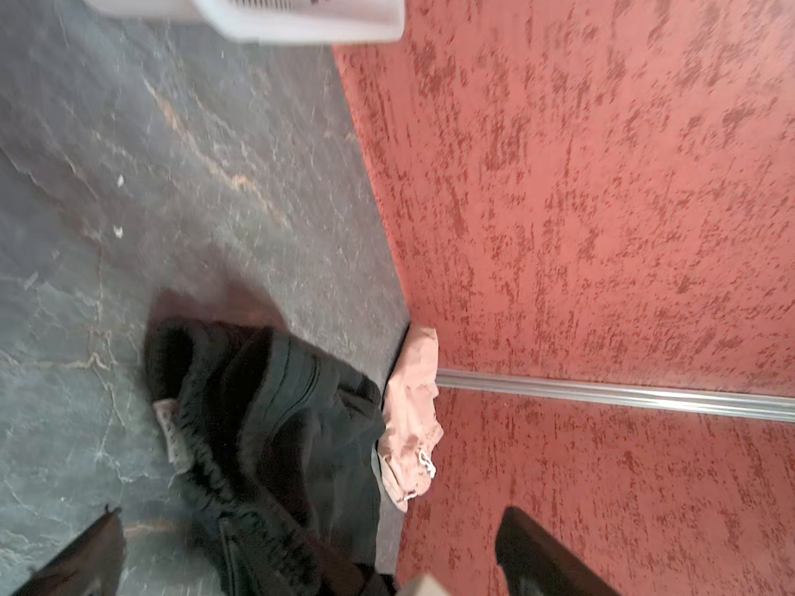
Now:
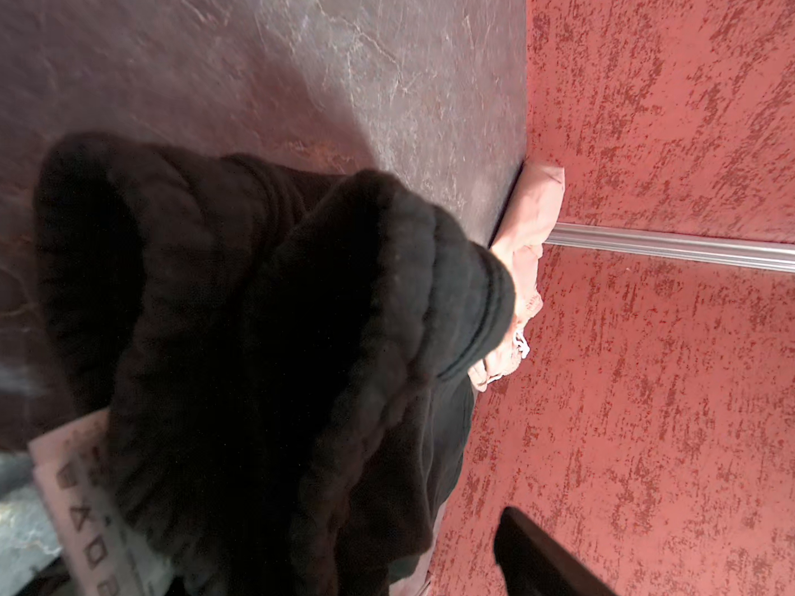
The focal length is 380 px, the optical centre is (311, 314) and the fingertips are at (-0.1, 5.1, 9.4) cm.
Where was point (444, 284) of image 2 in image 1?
[291, 364]
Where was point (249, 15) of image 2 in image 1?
[224, 263]
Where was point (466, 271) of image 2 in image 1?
[302, 360]
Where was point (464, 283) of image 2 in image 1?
[300, 364]
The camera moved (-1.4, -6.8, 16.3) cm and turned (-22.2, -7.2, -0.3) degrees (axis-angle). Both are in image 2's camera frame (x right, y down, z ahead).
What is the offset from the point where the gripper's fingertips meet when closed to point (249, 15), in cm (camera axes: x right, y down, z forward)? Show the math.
Match in image 1: (224, 263)
Lens distortion: small, but non-square pixels can throw off triangulation
Estimated depth ~ 12.3 cm
Right of the camera ~ -2.0 cm
Down from the camera ~ -9.1 cm
From the fingertips = (right, down, depth) - fingertips = (-2.0, -9.1, 12.3) - (-0.1, 5.1, 9.4) = (-1.9, -14.2, 2.9) cm
If I closed now, would that point be between the fingertips? no
